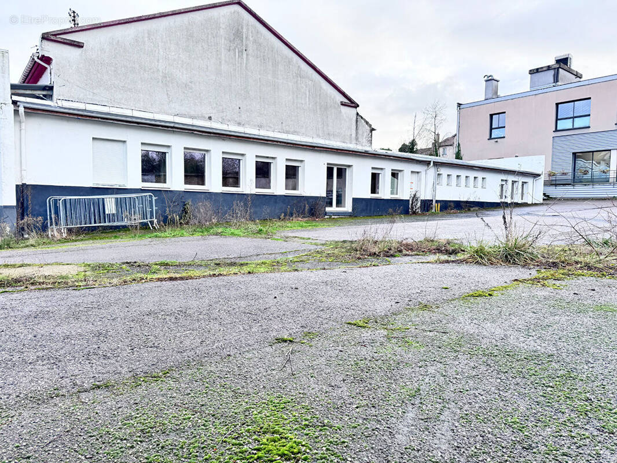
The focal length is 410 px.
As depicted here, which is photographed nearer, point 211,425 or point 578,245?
point 211,425

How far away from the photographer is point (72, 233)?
11.4m

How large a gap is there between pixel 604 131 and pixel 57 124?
125 feet

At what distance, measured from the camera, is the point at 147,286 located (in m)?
4.19

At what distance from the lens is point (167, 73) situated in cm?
1880

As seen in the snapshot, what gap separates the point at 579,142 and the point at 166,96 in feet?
110

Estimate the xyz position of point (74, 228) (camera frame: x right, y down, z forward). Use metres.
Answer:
(-6.76, -0.08, 11.83)

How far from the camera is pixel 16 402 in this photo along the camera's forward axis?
6.03ft

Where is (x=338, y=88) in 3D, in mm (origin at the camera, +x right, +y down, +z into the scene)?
(1861, -8944, 25578)

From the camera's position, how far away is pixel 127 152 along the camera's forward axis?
13477 mm

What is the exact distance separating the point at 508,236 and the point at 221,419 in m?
5.20

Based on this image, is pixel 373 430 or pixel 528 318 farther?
pixel 528 318

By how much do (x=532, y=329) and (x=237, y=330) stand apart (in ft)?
6.59

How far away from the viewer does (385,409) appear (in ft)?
5.76

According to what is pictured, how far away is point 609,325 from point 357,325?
1750 mm

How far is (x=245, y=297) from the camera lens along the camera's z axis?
371cm

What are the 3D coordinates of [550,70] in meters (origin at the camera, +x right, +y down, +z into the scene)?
(22.18, -14.79, 37.59)

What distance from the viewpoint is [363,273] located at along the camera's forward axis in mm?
4984

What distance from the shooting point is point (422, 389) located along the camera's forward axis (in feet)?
6.32

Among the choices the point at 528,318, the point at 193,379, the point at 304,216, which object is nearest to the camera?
the point at 193,379

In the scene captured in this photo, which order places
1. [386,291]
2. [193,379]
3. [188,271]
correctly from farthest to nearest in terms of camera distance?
[188,271] → [386,291] → [193,379]

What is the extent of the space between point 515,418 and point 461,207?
86.1 ft
